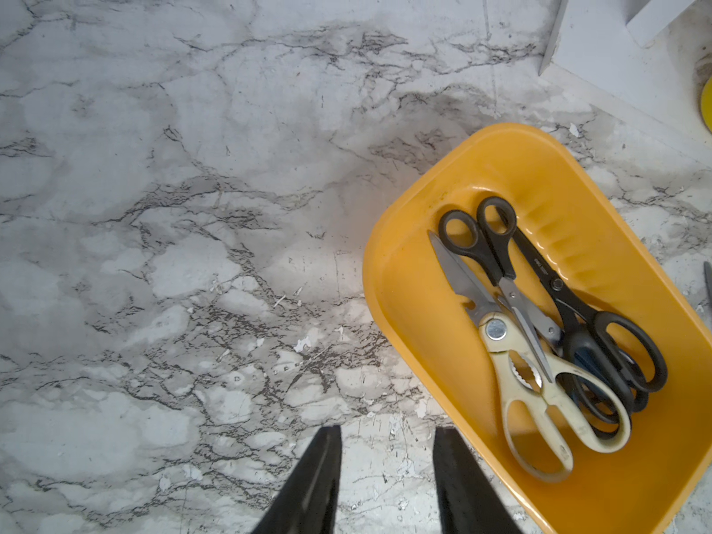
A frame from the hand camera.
The segment joining the surface at (309, 175) and the surface at (114, 395) has a length of 0.193m.
From where the picture was taken, the surface at (676, 429) is about 0.183m away.
In camera coordinates, the surface at (88, 55) has a depth of 0.243m.
The surface at (309, 175) sits 0.240m from the camera.
The camera sees the surface at (673, 46) at a depth of 0.256m.
Going straight from the surface at (88, 55) to the surface at (673, 46) covers 0.497m.
Seen from the camera, the surface at (677, 77) lies further off than the surface at (114, 395) by about 0.036m.
Looking through the camera, the surface at (122, 260) is about 0.226m away.
